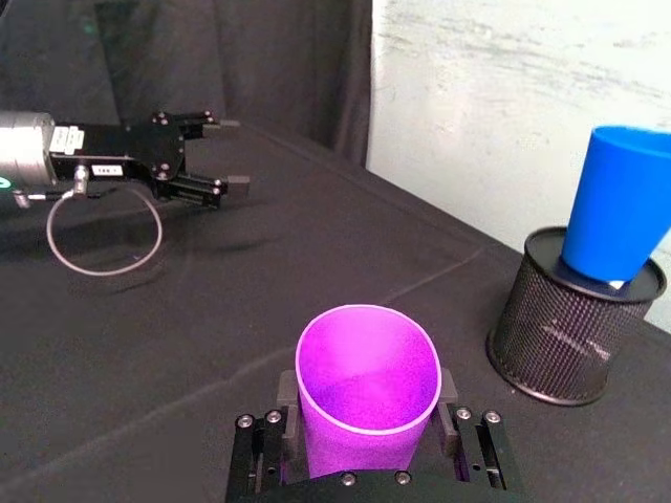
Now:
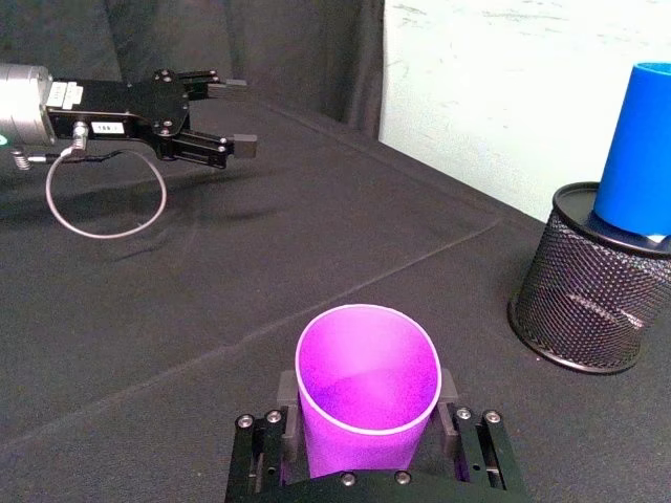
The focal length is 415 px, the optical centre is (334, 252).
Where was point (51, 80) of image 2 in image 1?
[54, 124]
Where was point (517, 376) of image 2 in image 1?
[493, 408]
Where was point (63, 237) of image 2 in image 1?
[61, 270]
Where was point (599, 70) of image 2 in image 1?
[573, 105]
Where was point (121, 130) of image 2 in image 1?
[119, 172]
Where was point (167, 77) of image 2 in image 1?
[164, 119]
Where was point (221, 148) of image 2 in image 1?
[216, 190]
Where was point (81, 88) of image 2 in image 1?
[82, 133]
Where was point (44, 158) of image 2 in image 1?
[44, 196]
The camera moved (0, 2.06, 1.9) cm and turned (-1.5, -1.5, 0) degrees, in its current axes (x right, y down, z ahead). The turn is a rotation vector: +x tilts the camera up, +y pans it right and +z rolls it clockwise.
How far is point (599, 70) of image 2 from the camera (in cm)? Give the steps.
Same point in image 1: (573, 105)
Lens distortion: small
Corrected for the turn = (573, 105) rotated by (1.5, 1.5, 0) degrees = (590, 90)
Parallax in y = 90 - 70 = 20 px
Pixels from centre = 90 - 252 = -162 px
Depth = (focal length * move down - pixels from centre * move ahead) / parallax = (415 * 2.06 - (-162) * 1.9) / 20 = (854.9 - (-307.8)) / 20 = 1162.7 / 20 = 58.1 cm
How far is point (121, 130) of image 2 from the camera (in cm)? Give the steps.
Same point in image 1: (119, 172)
Lens distortion: small
Corrected for the turn = (119, 172) rotated by (1.5, 1.5, 0) degrees = (131, 162)
Parallax in y = 162 - 130 = 32 px
Pixels from centre = 162 - 252 = -90 px
Depth = (focal length * move down - pixels from centre * move ahead) / parallax = (415 * 2.06 - (-90) * 1.9) / 32 = (854.9 - (-171)) / 32 = 1025.9 / 32 = 32.1 cm
